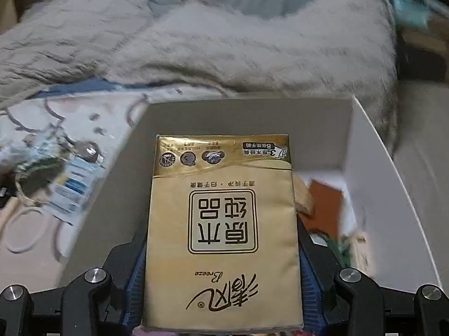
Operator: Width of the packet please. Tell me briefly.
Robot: Around 50 mm, I'd say.
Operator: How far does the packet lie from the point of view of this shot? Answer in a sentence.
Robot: Its depth is about 87 mm.
